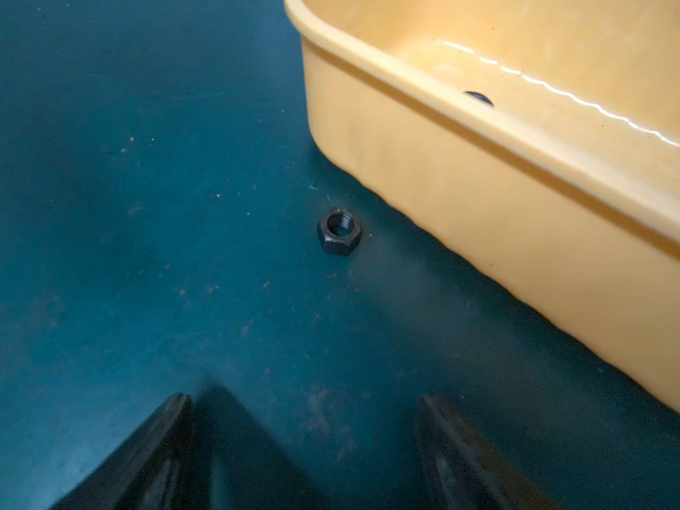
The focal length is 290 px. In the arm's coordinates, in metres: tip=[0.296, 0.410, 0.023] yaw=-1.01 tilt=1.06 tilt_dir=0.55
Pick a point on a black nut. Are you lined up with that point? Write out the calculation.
Black nut: at (340, 225)
Where the gripper would land, going straight down: (299, 415)
Offset right in the picture: about 0.020 m
Offset up in the picture: about 0.076 m
Picture right, in the arm's axes = (cos(yaw), sin(yaw)) = (cos(-1.01), sin(-1.01)) = (0.532, -0.847)
Picture up, in the arm's axes = (-sin(yaw), cos(yaw)) = (0.847, 0.532)
Move = offset right * picture right + offset up * picture up = 0.020 * (0.532, -0.847) + 0.076 * (0.847, 0.532) = (0.075, 0.023) m
New position = tip + move = (0.296, 0.410) + (0.075, 0.023) = (0.371, 0.433) m
Length of the move = sqrt(0.075^2 + 0.023^2) = 0.078 m
Lined up (within 0.02 m)? 0.078 >= 0.02, so no
